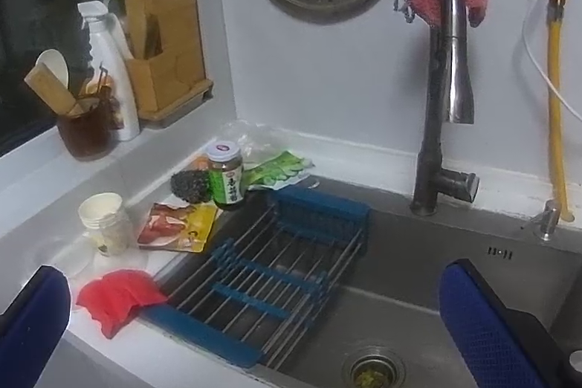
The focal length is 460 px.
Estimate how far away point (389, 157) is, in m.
0.862
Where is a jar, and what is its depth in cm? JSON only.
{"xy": [227, 175], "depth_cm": 77.1}
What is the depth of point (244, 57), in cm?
95.8
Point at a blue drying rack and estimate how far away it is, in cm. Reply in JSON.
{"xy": [268, 278], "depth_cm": 75.5}
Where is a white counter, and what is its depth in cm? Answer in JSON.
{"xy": [105, 348], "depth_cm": 55.0}
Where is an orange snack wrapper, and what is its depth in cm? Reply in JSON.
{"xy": [179, 227], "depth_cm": 76.8}
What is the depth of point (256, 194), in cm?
84.6
